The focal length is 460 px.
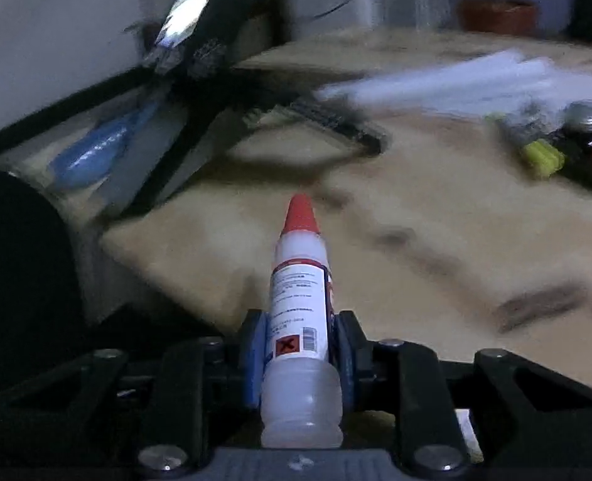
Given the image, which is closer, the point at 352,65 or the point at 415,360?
the point at 415,360

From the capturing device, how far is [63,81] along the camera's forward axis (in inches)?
86.50

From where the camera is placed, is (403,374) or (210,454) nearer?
(210,454)

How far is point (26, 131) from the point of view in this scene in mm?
2129

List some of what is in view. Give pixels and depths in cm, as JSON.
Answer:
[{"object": "red-capped glue bottle", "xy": [300, 296], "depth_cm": 12.8}, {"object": "bench", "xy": [522, 277], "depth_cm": 23.3}]

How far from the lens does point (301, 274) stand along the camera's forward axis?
137mm

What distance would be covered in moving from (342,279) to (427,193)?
0.10 metres

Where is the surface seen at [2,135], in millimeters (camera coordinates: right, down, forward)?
(-1525, -514, 2041)

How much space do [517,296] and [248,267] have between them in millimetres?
155

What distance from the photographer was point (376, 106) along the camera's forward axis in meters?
0.43

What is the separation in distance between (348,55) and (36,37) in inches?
82.01

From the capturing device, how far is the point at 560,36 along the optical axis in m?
1.17

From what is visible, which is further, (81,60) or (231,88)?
(81,60)

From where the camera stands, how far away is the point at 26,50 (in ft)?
6.50

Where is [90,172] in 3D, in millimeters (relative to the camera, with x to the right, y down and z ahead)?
(-195, -62, 411)

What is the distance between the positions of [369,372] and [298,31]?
157.0 centimetres

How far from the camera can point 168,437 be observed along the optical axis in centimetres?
6.2

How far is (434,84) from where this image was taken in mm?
425
